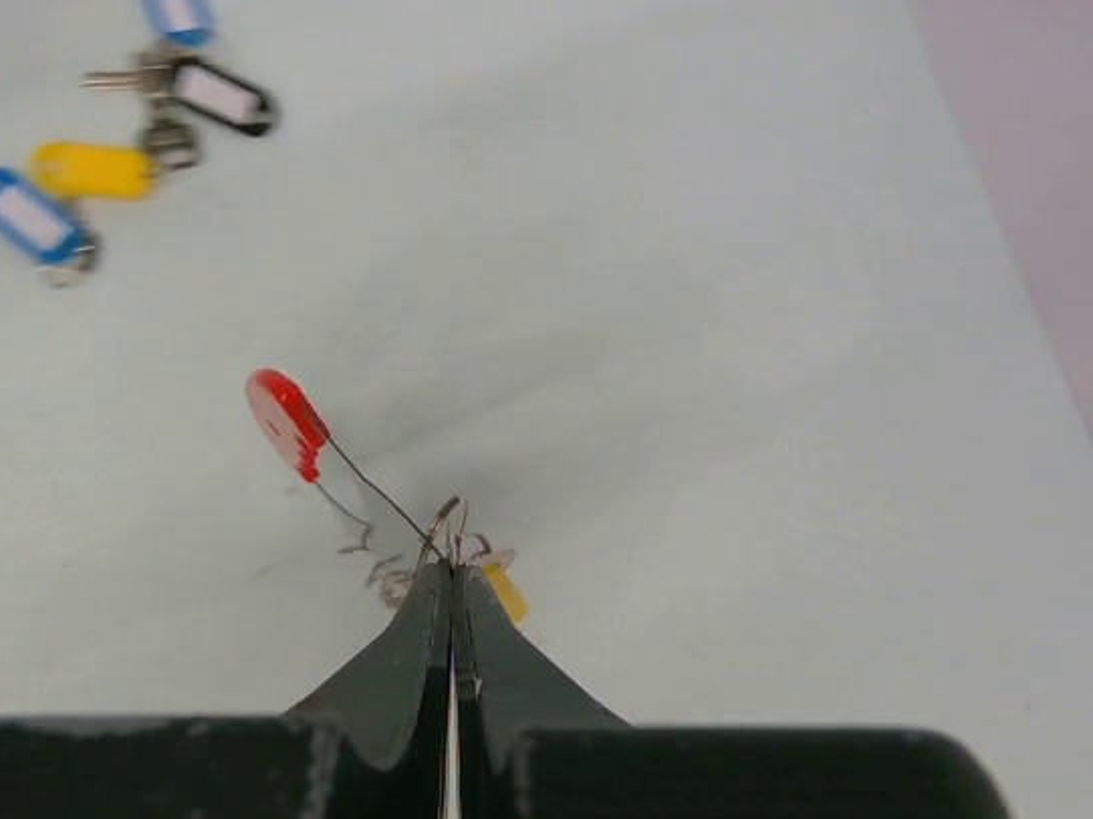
The longest measurement of the yellow-tagged key at pixel 75,170 is around 4.9 cm.
Between the blue-tagged key at pixel 39,226 and the yellow-tagged key at pixel 75,170, the distance is 2.9 cm.
